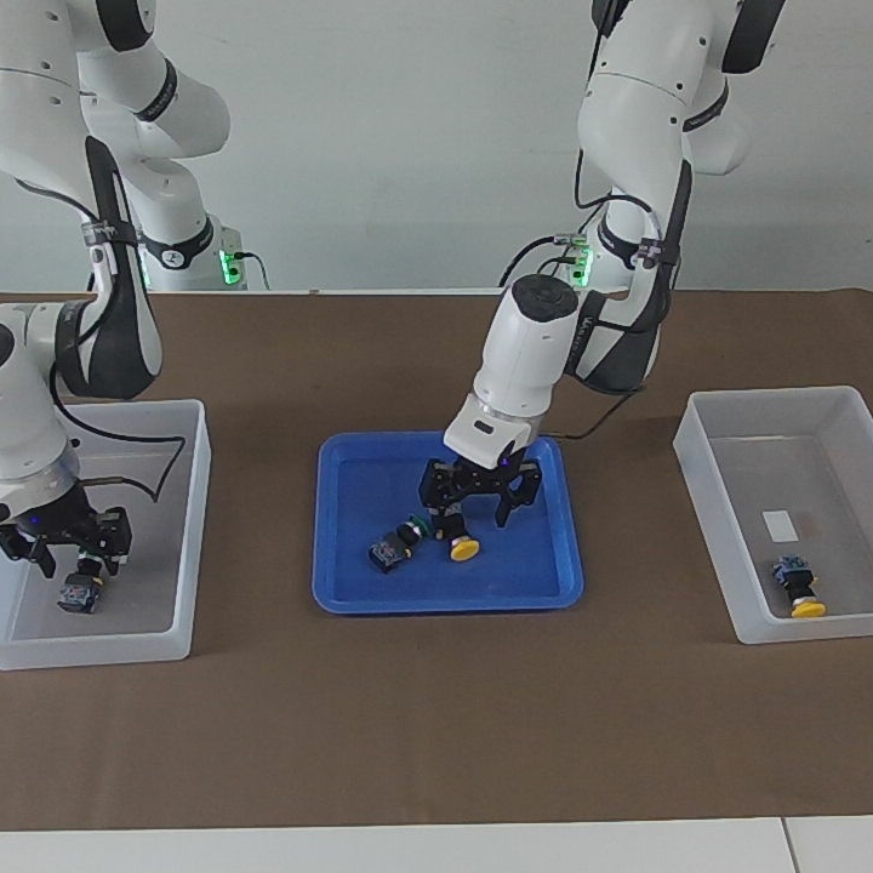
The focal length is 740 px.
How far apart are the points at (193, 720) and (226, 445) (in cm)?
37.8
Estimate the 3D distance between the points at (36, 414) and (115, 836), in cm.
44.3
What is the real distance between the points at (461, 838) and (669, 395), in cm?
68.2
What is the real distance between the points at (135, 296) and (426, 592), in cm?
48.1
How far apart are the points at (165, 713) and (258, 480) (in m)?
0.318
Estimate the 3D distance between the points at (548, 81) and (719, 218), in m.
0.632
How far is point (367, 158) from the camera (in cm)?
175.6
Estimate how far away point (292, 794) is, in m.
0.794
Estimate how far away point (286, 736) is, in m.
0.828
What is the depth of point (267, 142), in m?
1.697
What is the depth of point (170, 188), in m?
1.197
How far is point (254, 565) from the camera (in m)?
0.948
